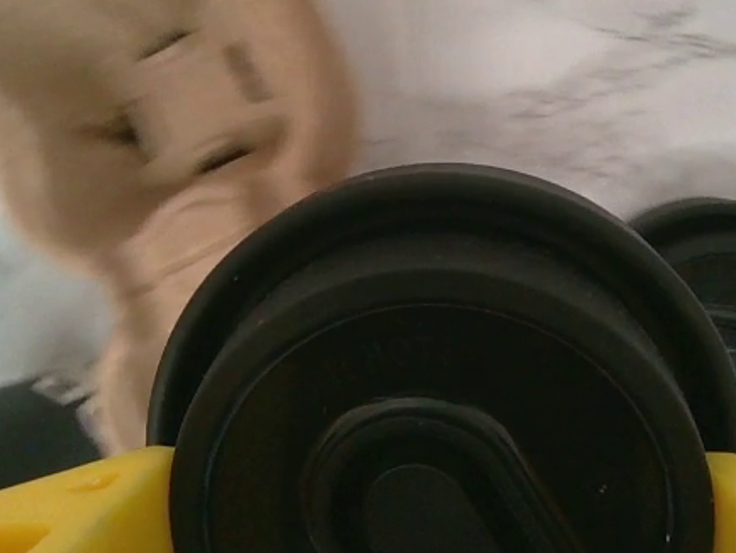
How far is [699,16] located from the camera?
0.725ft

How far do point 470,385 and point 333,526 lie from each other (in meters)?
0.025

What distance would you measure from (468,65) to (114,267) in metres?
0.141

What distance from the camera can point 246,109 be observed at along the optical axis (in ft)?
0.746

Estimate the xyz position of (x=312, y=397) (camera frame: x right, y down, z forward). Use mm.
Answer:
(-7, 15, 85)

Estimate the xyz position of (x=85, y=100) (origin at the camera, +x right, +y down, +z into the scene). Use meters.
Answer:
(-0.092, -0.058, 0.225)

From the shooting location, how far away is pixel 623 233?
0.089m

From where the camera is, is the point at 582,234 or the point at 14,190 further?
the point at 14,190

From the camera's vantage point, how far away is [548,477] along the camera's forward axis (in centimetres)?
8.3

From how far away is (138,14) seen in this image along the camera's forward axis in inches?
8.62

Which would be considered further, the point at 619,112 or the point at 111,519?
the point at 619,112

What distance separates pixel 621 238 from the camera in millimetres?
89

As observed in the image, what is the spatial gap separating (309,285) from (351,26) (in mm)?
196

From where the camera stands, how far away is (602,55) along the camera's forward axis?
0.759ft

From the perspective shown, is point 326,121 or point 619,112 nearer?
point 326,121

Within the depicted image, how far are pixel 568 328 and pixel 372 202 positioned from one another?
0.104 feet

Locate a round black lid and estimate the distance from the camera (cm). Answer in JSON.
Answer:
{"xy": [441, 411], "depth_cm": 8.2}

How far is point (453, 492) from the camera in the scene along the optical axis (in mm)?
84
